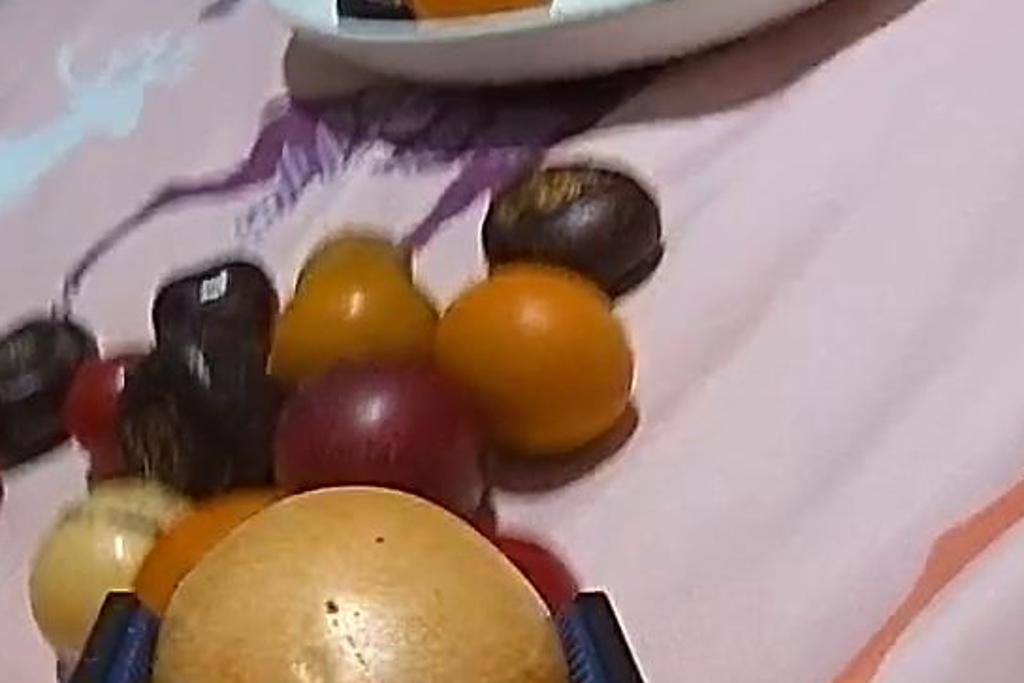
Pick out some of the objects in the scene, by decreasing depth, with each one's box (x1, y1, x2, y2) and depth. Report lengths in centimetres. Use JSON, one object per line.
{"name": "dark brown chestnut", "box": [151, 258, 280, 367], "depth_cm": 28.3}
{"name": "red cherry tomato", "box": [64, 354, 139, 476], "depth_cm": 26.4}
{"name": "dark brown chestnut", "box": [482, 160, 663, 295], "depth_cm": 25.4}
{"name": "dark brown chestnut", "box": [117, 337, 282, 499], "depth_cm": 22.7}

